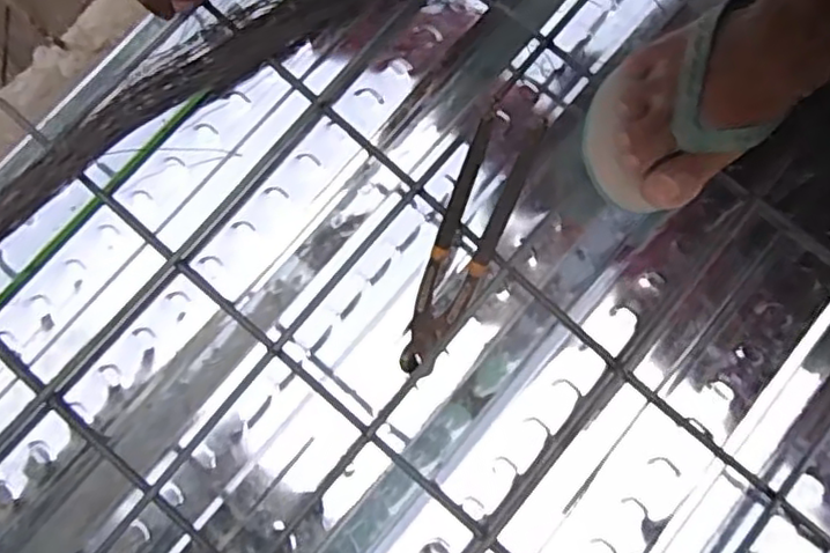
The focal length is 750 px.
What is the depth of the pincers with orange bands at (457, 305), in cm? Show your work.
Endpoints: (536, 128), (426, 376)
Real size ≈ 20.7 cm
Size in pixels = √((536 − 426)² + (376 − 128)²) = 271 px
Depth = focal length × real size ÷ size in pixels = 750 × 20.7 ÷ 271 = 57.3 cm
